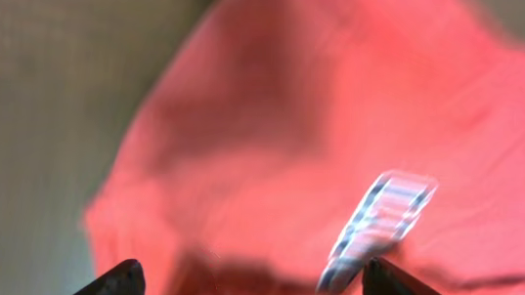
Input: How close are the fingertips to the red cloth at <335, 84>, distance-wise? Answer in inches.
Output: 6.4 in
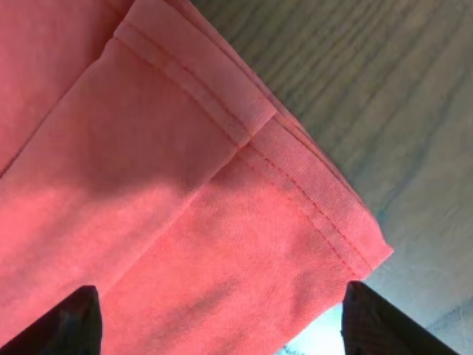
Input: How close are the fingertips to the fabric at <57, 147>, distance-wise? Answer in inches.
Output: 3.6 in
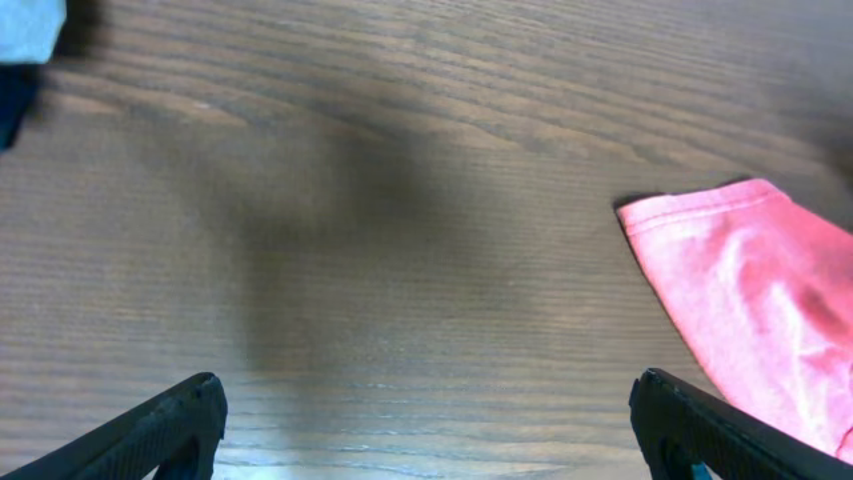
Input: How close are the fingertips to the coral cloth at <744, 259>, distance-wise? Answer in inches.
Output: 11.1 in
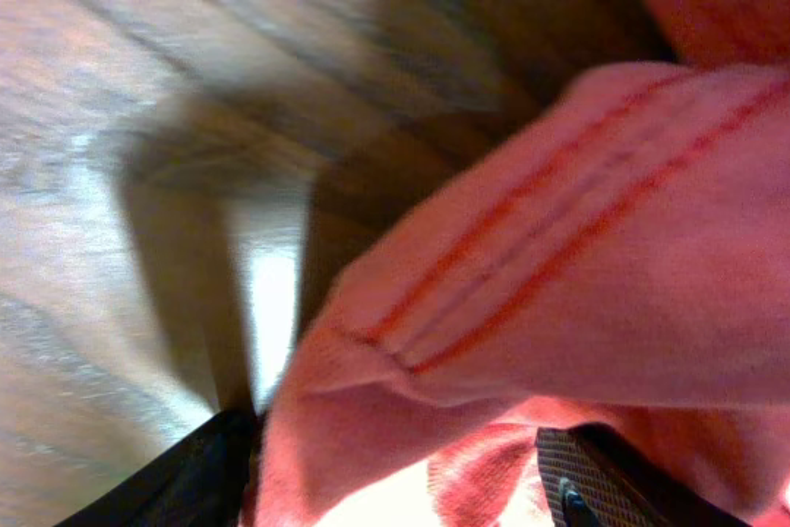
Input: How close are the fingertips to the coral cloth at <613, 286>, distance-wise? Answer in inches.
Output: 2.2 in
